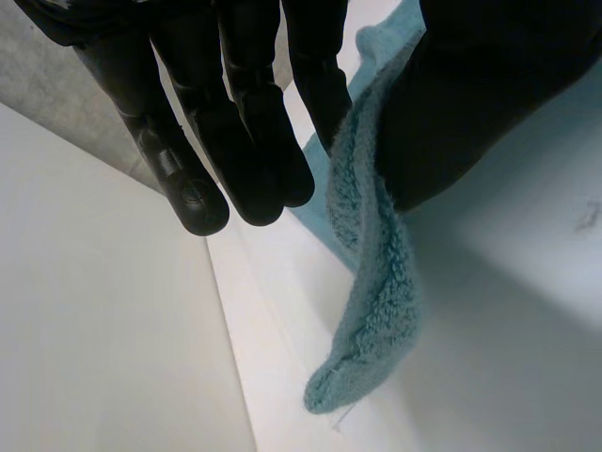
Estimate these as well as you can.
- Depth to the spot at pixel 68,104, please. Report lengths in millimeters.
- 571mm
- The spot at pixel 20,287 is how far from the spot at pixel 319,281? Report lengths in millimeters.
- 239mm
- the spot at pixel 243,438 further from lens than the spot at pixel 573,221
(yes/no)
- Yes
- Guess how far the spot at pixel 254,305 is from the lens. Report lengths in millimeters.
- 389mm
- Find the distance between the spot at pixel 20,287 and the camera. Report lengths in millimeters.
- 286mm
